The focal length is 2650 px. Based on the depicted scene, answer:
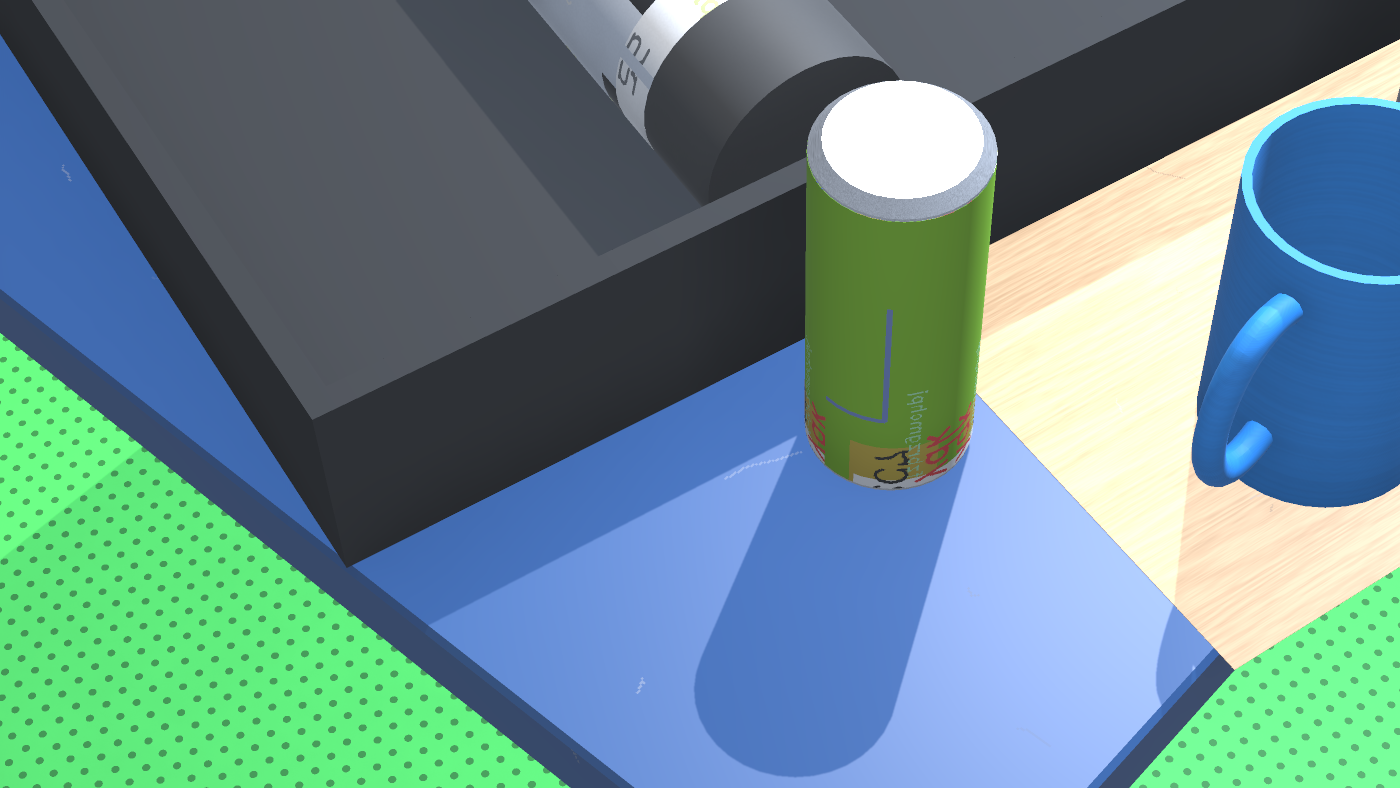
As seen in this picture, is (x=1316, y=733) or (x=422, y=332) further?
(x=1316, y=733)

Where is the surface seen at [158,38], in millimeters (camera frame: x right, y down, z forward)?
(-195, -128, 955)

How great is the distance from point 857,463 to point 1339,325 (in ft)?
0.501

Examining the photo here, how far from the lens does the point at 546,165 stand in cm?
91.2

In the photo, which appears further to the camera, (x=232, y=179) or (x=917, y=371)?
(x=232, y=179)

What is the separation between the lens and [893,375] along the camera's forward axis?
0.777 meters

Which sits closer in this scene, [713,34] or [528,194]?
[713,34]

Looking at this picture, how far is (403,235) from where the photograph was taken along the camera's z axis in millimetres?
894

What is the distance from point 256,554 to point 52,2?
92.8cm

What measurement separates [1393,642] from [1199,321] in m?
0.893

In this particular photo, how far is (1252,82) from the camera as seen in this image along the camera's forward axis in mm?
908

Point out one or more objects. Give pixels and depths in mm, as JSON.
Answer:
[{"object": "mug", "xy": [1309, 313], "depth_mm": 752}]

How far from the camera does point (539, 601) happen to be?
80.5 cm

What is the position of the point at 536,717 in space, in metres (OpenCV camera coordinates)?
(-0.048, 0.095, 0.781)

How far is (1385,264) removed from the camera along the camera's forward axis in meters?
0.823

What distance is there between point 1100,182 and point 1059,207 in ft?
0.056

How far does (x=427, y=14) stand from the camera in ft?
3.147

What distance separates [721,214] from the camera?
79.9 cm
